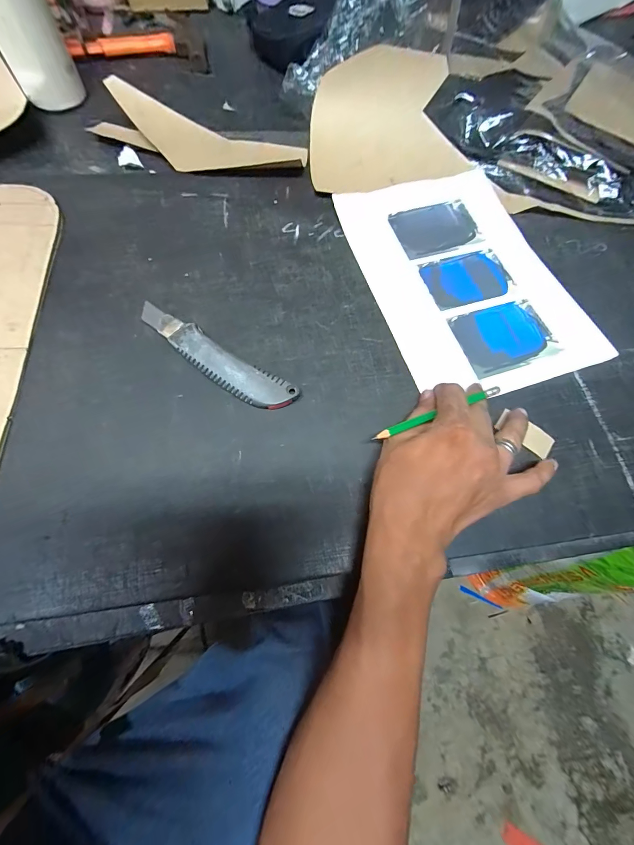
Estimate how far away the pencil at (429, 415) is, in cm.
28.4
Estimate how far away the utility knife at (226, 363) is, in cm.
31.7
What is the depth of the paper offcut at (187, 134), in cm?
45.5
